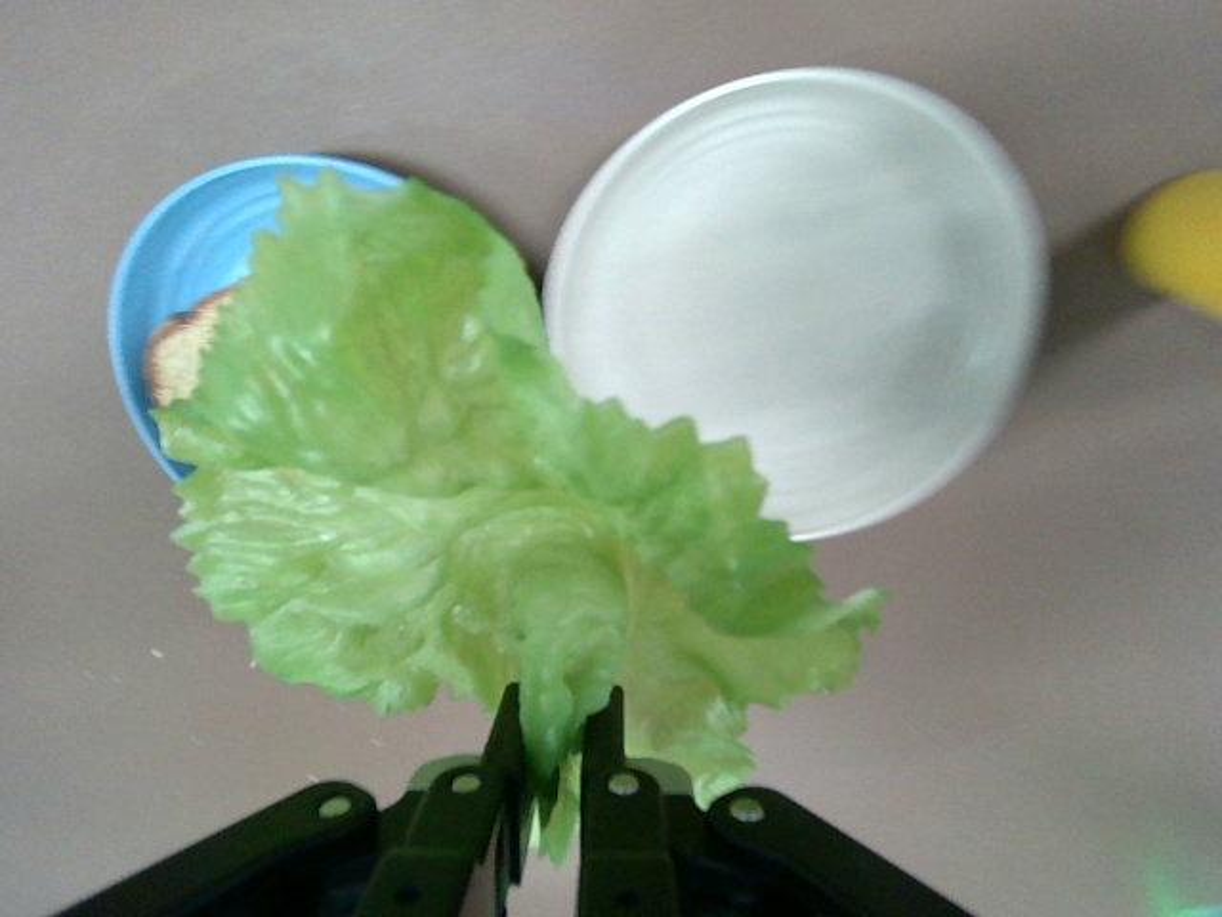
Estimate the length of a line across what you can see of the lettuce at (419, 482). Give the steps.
Physical span ≈ 14.7 cm
Endpoints: (222, 313), (749, 766)
Span in the image = √((749 - 222)² + (766 - 313)²) = 695 px
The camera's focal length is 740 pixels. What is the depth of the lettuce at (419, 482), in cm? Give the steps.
Distance = focal length · physical span / span in the image = 740 · 14.7 / 695 = 15.7 cm
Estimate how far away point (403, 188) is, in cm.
13.5
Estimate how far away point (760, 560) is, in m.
0.160
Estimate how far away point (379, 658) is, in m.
0.151
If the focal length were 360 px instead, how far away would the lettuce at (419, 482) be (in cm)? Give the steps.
Distance = focal length · physical span / span in the image = 360 · 14.7 / 695 = 7.6 cm
